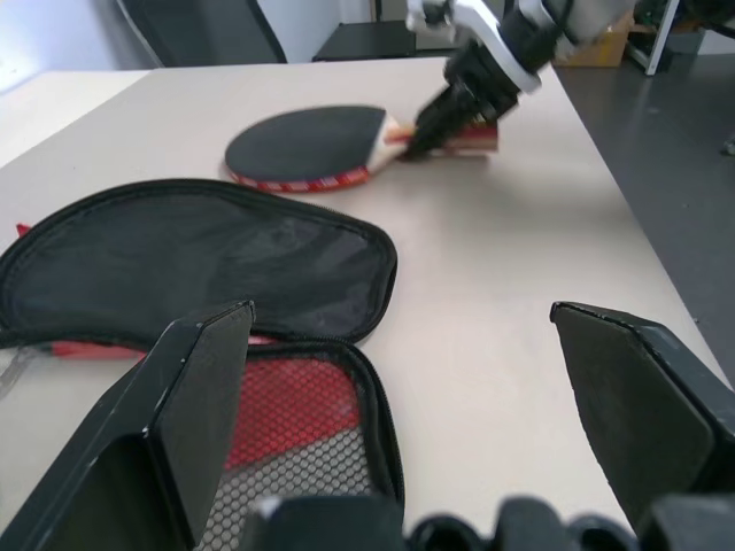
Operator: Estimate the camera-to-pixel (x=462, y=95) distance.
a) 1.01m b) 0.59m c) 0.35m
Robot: c
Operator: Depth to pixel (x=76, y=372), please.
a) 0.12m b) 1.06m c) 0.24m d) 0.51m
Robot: c
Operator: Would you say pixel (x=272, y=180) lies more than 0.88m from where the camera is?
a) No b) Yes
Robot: a
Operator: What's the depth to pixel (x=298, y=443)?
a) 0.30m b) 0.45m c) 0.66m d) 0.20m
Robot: d
